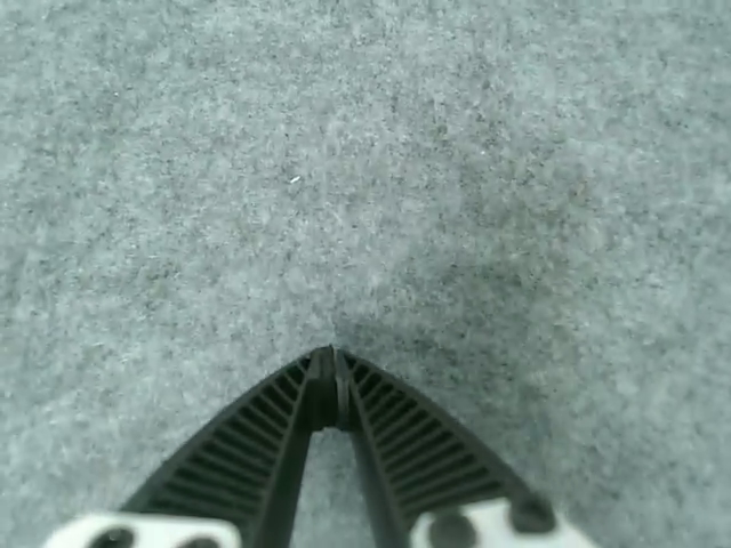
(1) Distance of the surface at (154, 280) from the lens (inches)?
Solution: 6.3 inches
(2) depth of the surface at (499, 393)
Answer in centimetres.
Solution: 15.6 centimetres
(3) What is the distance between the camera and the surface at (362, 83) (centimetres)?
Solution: 18.5 centimetres
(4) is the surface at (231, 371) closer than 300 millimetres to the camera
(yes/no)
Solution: Yes
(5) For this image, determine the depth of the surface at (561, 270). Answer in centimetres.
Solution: 16.9 centimetres
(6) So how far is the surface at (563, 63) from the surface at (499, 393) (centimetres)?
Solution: 12.5 centimetres
